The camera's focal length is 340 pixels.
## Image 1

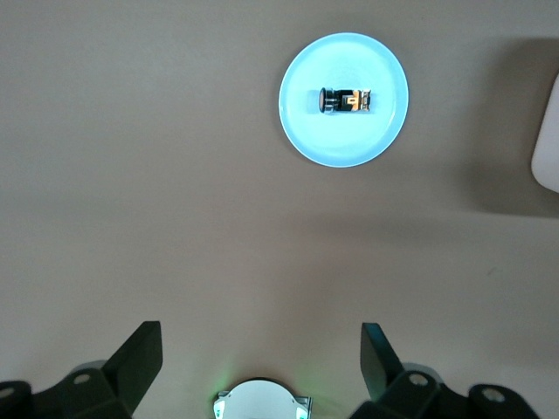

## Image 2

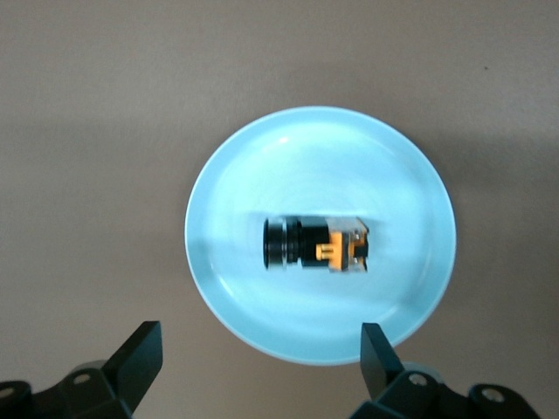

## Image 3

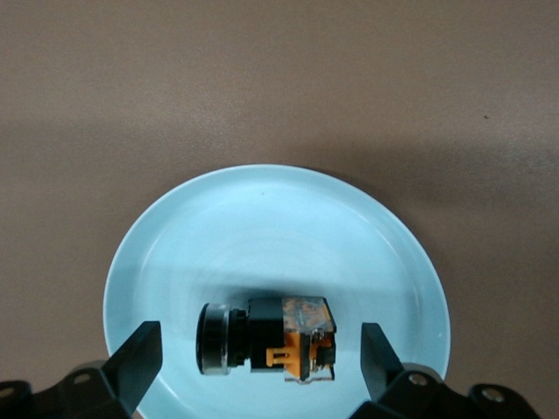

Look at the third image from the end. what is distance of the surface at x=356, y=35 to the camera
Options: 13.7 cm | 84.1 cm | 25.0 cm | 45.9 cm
45.9 cm
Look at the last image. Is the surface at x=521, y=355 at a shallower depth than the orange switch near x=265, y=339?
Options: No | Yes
No
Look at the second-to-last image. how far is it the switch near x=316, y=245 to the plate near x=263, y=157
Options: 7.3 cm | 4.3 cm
7.3 cm
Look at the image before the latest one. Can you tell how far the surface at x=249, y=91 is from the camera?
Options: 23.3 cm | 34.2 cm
23.3 cm
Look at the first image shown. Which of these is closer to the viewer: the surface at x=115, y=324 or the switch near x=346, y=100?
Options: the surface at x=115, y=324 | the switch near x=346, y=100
the switch near x=346, y=100
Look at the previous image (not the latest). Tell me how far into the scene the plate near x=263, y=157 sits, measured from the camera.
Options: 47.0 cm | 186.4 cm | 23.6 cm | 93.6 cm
23.6 cm
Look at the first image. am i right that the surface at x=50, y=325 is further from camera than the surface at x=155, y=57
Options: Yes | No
Yes
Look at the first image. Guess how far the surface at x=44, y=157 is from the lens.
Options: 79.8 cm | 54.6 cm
54.6 cm
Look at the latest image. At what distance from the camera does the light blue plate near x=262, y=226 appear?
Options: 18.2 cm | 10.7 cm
18.2 cm
